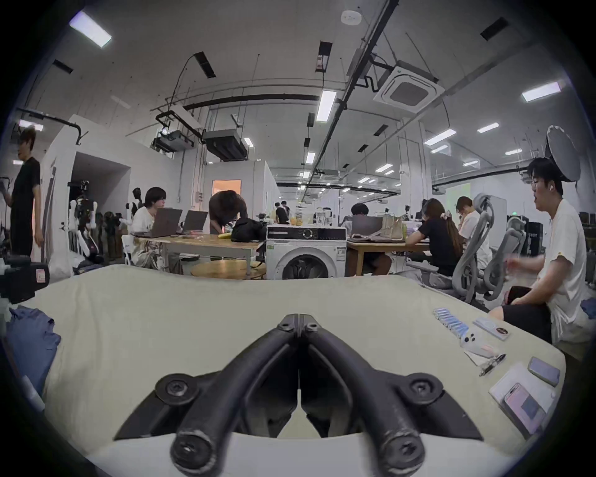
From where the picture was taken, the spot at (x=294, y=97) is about 3.0 metres away.
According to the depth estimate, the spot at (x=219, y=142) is 4.4 metres from the camera.
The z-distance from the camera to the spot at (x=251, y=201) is 5.8 metres.
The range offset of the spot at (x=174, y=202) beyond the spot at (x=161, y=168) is 0.7 metres.
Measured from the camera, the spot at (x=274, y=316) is 0.5 metres away.
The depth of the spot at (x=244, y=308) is 0.6 metres.
